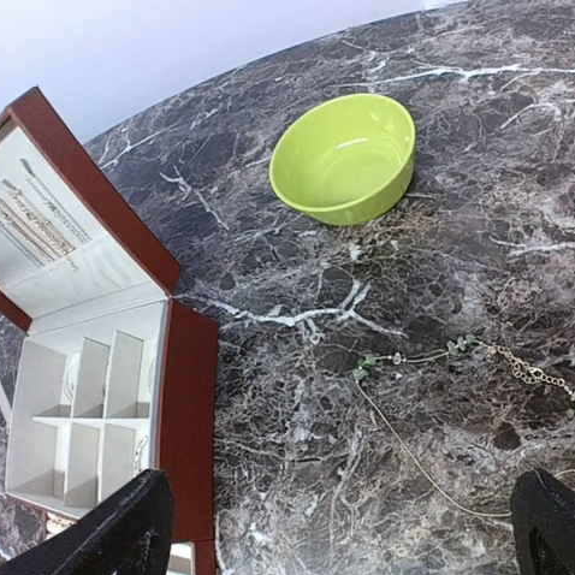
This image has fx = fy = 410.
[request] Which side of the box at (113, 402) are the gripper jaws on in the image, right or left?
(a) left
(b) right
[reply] b
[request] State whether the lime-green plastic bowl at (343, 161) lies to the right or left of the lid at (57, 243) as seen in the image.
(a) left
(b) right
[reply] b
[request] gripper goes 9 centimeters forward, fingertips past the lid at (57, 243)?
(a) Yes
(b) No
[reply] b
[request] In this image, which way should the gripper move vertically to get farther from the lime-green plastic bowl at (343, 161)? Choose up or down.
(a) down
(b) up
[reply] a
